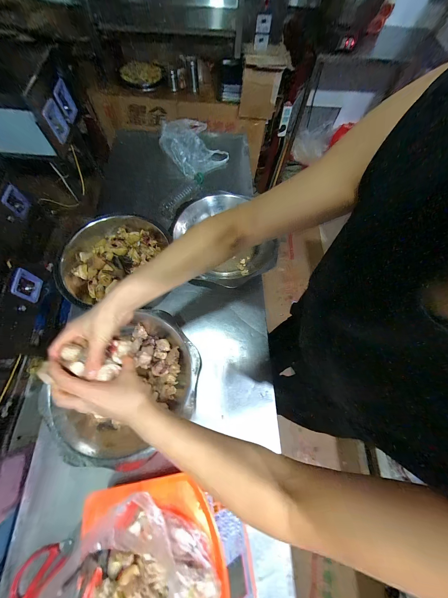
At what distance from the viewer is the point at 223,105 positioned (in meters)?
1.33

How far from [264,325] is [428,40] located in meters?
2.01

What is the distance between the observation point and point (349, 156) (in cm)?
22.7

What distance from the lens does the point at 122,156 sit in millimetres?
856

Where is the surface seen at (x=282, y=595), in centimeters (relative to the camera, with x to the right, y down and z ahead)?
(12.2, 61.8, 44.1)

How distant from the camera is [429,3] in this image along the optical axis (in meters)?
1.23

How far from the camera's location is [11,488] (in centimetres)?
54.8

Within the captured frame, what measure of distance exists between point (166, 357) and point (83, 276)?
351 millimetres

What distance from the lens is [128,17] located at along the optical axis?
2.842 ft

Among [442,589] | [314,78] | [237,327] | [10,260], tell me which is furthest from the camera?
[314,78]

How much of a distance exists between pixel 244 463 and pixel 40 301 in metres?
1.49

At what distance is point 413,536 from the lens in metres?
0.16

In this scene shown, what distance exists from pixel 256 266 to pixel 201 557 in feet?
2.16

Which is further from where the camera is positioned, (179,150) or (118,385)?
(179,150)

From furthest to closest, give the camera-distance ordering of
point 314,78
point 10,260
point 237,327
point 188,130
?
point 314,78, point 10,260, point 188,130, point 237,327

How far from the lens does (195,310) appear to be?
26.30 inches

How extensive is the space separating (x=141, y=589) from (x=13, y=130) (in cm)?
160.3

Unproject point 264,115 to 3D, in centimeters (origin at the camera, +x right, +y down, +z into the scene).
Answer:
(28.5, -128.2, 147.7)

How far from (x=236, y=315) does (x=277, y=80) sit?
5.216 ft

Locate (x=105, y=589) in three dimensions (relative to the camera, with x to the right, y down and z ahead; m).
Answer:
(-0.186, 0.457, 0.333)

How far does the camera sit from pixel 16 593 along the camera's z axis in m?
0.42

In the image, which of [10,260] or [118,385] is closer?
[118,385]

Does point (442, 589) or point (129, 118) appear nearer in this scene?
point (442, 589)
